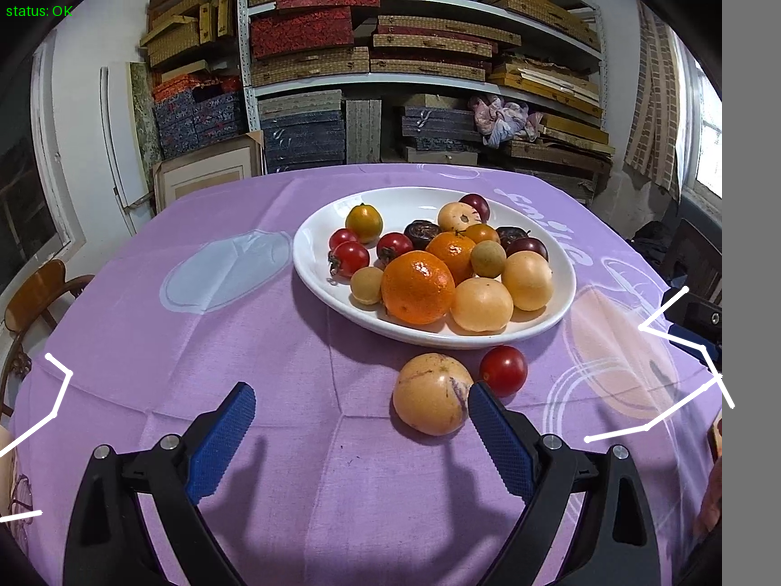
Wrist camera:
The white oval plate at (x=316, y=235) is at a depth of 258 millimetres.
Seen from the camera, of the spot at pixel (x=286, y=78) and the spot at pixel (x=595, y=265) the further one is the spot at pixel (x=286, y=78).
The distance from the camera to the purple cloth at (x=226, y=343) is 197 millimetres.
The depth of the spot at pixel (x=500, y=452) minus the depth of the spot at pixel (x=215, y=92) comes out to -934 millimetres.
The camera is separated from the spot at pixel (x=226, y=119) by 1030 millimetres.
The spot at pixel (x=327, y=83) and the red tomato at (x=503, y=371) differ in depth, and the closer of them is the red tomato at (x=503, y=371).
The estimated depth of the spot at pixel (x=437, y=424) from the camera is 124 millimetres.
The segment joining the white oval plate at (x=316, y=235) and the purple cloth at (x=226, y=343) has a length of 131 millimetres.
